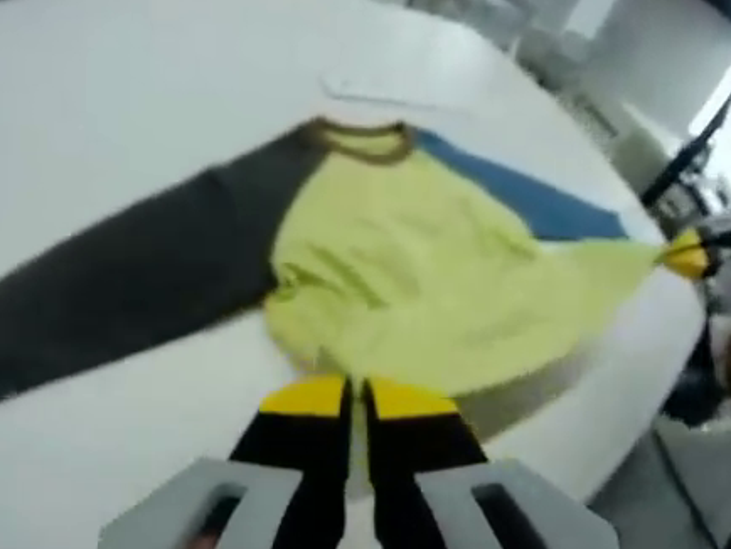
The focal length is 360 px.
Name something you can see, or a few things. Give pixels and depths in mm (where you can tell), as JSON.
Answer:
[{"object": "white table", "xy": [53, 120]}, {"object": "dark grey sleeve", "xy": [90, 305], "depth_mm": 202}, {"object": "brown collar", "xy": [356, 140], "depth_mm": 398}, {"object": "blue sleeve", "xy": [524, 192], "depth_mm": 474}]

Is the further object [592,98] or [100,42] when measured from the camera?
[592,98]

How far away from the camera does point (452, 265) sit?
0.339m

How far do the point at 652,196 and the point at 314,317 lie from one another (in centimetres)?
115.0

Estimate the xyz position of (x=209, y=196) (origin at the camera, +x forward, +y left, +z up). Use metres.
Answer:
(0.289, 0.137, 0.066)

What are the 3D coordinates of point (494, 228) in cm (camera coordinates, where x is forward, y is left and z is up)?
(38.9, -14.7, 5.0)

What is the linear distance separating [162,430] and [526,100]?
3.028 feet

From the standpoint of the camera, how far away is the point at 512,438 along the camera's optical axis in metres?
0.268

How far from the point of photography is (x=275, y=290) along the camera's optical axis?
10.51 inches

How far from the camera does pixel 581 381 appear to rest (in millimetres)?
327

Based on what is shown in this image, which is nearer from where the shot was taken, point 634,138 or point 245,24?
point 245,24

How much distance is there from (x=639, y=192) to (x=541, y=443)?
7.421 feet

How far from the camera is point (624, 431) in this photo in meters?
0.307

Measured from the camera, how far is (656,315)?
1.477 ft

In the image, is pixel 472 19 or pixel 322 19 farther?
pixel 472 19

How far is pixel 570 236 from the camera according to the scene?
0.457 metres

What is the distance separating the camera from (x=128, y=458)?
168 millimetres

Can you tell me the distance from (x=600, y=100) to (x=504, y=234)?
497.1 centimetres
